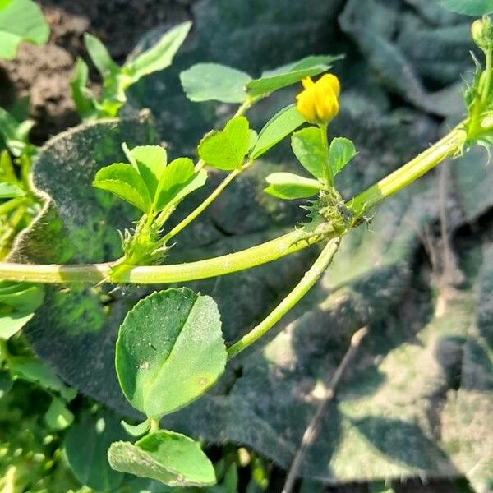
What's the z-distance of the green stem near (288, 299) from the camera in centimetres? 13.3
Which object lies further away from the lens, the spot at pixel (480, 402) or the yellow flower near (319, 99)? spot at pixel (480, 402)
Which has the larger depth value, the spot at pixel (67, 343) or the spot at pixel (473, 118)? spot at pixel (67, 343)
